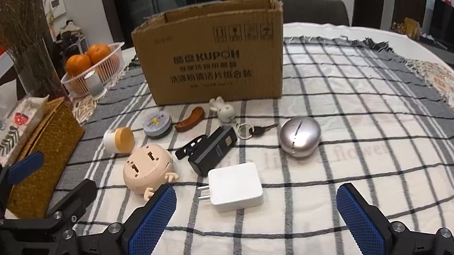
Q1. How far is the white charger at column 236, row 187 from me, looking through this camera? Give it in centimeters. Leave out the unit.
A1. 19.4

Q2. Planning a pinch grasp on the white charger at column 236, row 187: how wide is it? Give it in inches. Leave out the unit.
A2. 2.1

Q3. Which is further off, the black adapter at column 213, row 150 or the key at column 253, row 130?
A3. key

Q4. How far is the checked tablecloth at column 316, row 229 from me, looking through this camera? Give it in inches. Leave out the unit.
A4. 6.9

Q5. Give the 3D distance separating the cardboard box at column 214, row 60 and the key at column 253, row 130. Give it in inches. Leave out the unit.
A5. 4.6

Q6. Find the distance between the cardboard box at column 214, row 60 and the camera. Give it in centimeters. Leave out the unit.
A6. 27.1

